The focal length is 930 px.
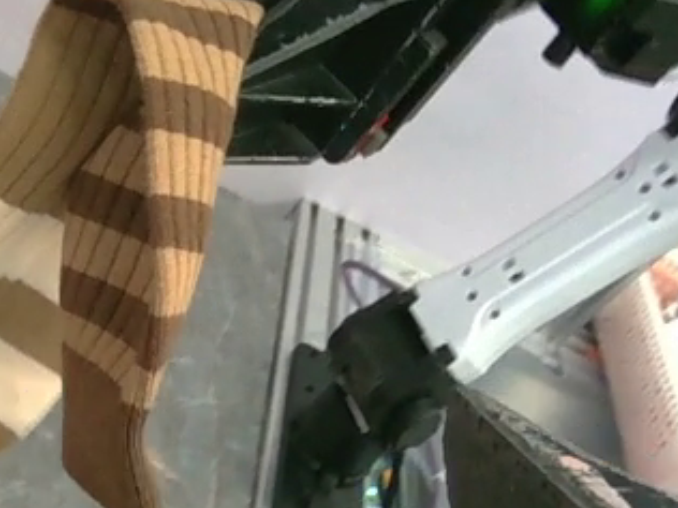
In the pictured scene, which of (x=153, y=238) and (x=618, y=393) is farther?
(x=618, y=393)

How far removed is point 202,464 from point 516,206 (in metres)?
0.448

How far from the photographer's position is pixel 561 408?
0.922 meters

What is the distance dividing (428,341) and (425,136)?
13.20 inches

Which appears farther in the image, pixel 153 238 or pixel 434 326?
pixel 434 326

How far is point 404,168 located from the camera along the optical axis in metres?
0.917

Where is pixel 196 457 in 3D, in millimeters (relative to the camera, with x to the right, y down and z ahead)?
(-100, 142, 634)

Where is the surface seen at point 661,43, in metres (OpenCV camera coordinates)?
(0.117, -0.077, 0.368)

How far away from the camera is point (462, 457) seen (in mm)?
139

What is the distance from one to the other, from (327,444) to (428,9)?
1.489 feet

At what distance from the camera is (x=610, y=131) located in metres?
0.886

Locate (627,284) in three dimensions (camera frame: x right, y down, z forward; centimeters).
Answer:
(28.5, 3.2, 98.7)

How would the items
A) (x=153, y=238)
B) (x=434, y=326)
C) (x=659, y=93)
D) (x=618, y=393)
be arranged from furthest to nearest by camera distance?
(x=618, y=393)
(x=659, y=93)
(x=434, y=326)
(x=153, y=238)

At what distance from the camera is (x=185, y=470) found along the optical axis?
621 mm

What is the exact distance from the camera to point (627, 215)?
23.05 inches

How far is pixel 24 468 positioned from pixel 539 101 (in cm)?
55.7

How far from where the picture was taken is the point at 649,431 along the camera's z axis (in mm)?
885

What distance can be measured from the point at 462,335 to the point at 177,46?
1.413ft

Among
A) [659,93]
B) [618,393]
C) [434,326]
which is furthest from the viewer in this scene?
[618,393]

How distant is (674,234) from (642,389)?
0.377 m

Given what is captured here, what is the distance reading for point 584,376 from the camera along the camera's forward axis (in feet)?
3.236

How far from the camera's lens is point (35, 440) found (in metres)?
0.567
